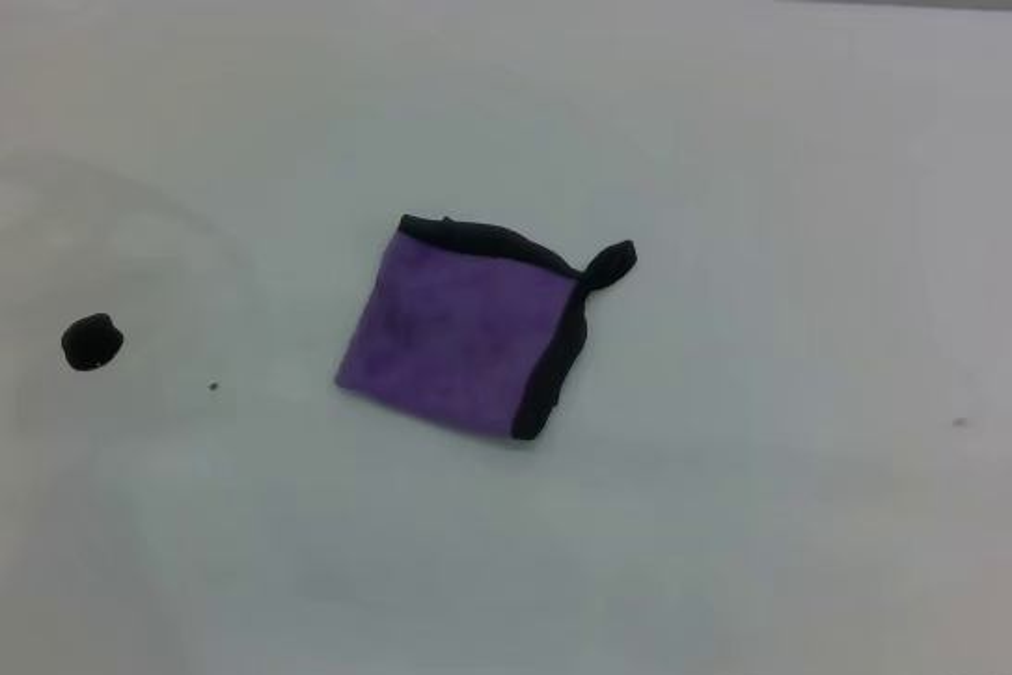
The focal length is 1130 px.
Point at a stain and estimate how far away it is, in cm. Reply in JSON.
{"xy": [94, 342], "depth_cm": 61.0}
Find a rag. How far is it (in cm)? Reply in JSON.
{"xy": [453, 345], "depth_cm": 58.9}
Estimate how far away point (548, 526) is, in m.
0.536
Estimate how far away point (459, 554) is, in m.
0.531
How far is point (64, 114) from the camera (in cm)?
70.4
